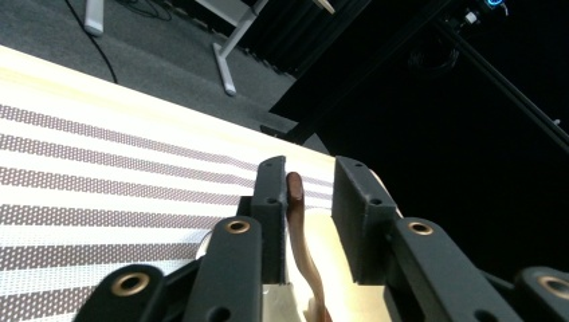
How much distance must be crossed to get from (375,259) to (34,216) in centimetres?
17.4

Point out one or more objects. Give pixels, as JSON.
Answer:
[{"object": "slim brown wooden spoon", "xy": [299, 227]}]

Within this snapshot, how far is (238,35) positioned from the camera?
1.844 meters

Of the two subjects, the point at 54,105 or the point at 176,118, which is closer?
the point at 54,105

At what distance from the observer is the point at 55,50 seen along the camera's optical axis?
110.2cm

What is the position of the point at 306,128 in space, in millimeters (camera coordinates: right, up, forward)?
(127, 191, 1683)

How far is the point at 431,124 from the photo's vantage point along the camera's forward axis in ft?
4.330

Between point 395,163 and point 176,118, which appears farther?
point 395,163

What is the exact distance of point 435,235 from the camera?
6.6 centimetres

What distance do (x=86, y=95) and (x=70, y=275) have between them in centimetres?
13.9

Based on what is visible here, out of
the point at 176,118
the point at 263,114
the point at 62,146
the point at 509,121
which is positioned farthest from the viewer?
the point at 263,114

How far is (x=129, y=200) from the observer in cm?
19.5

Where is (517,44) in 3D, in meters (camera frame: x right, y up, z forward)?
(0.919, 0.459, 1.141)

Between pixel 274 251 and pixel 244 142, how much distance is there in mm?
264

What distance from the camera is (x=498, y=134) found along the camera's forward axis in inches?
44.48

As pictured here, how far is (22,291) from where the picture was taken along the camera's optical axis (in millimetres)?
133

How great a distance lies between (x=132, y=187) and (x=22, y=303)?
86 mm

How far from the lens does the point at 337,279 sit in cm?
24.3
